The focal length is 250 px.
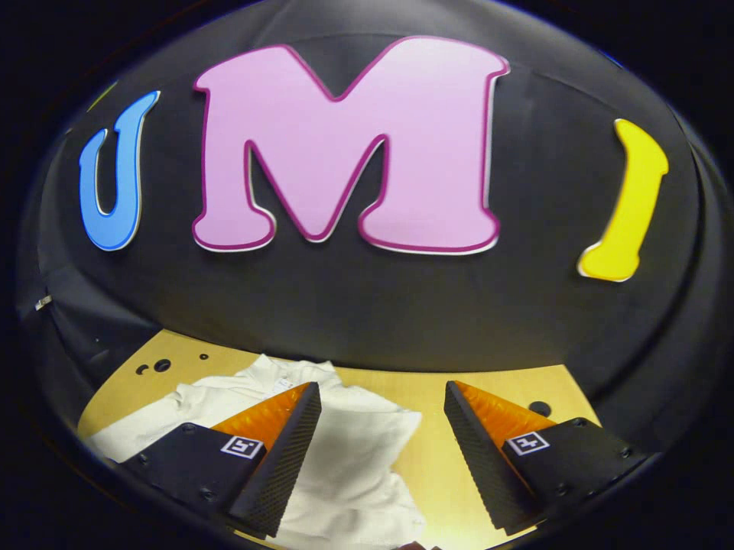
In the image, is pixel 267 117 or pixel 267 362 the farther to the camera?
pixel 267 362

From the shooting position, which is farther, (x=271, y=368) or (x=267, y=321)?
(x=271, y=368)

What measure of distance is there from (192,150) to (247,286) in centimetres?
23.3

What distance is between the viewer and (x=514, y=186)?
217 millimetres

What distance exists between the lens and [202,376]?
1.375 feet

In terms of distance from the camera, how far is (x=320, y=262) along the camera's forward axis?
0.955ft

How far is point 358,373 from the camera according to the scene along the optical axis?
0.470 meters

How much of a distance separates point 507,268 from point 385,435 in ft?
1.112

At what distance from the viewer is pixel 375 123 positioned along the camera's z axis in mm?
191

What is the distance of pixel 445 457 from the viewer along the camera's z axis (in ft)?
0.898

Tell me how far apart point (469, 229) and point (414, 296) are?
0.123 m

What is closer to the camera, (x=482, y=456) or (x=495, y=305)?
(x=482, y=456)

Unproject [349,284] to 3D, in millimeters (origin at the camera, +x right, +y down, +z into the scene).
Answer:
(-22, 14, 313)

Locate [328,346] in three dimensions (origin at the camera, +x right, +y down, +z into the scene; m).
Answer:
(-0.071, 0.147, 0.426)

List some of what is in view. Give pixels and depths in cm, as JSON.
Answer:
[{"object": "garment", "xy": [342, 457], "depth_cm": 27.0}]

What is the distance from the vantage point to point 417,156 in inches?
8.19

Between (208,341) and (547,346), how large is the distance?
78.9cm

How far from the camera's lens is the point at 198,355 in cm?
48.0
